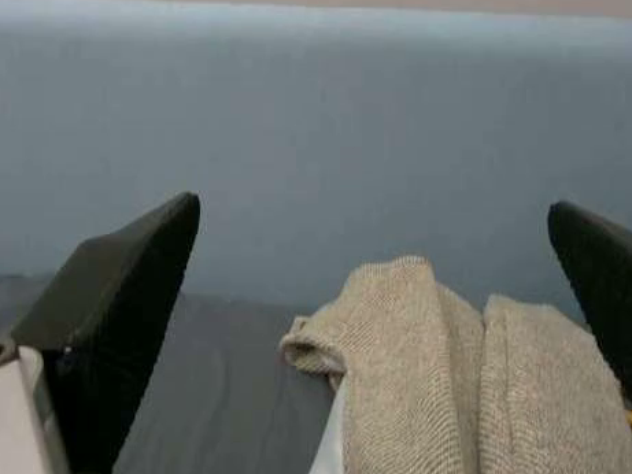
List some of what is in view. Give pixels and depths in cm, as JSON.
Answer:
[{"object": "garment", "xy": [450, 403], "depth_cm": 37.6}]

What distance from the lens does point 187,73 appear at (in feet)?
2.387

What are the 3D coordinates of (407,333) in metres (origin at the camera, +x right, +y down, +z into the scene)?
(0.099, 0.077, 0.477)

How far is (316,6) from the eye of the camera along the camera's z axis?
0.808 metres

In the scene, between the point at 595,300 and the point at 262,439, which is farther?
the point at 262,439

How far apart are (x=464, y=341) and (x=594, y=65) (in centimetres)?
41.0

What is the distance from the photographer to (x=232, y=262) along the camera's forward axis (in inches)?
30.98

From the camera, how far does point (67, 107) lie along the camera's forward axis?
2.508 feet

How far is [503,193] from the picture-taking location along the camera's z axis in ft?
2.296

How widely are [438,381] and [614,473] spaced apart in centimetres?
14.1

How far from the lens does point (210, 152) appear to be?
2.458ft

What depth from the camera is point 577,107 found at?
660mm

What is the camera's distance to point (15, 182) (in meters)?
0.806

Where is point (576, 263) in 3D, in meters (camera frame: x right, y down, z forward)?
(0.069, 0.005, 0.114)

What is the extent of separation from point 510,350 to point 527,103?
353 mm

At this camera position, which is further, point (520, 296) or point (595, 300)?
point (520, 296)

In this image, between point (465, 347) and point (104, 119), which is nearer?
point (465, 347)

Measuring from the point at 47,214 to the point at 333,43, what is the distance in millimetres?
557
